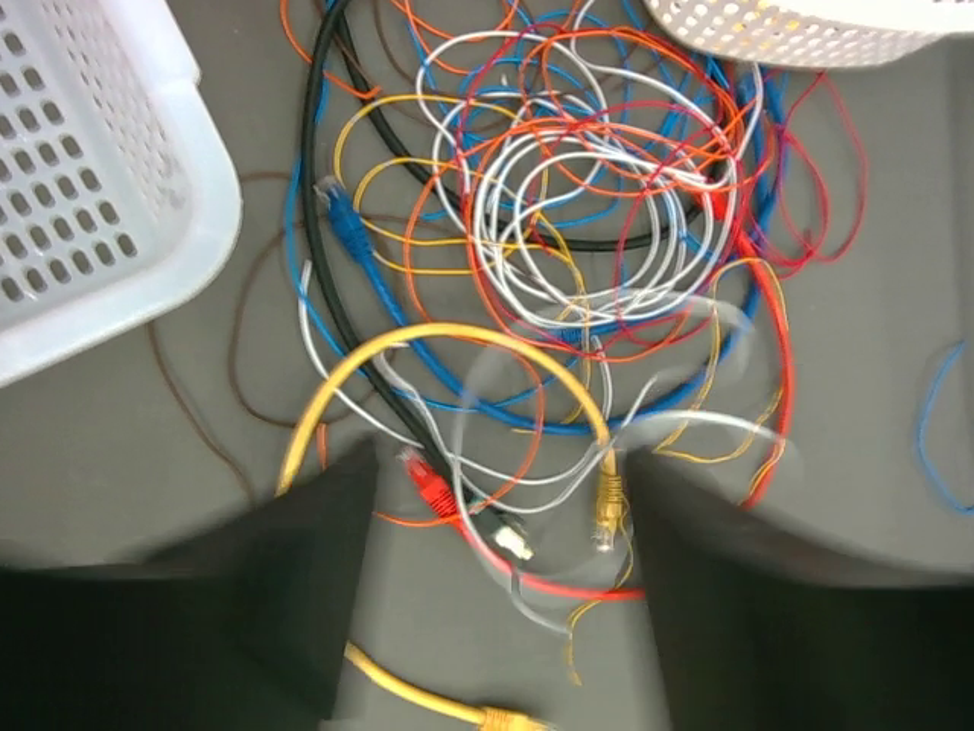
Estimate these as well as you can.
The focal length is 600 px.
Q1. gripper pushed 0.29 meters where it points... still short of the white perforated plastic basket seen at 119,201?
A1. No

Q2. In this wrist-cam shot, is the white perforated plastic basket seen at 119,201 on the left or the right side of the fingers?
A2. Left

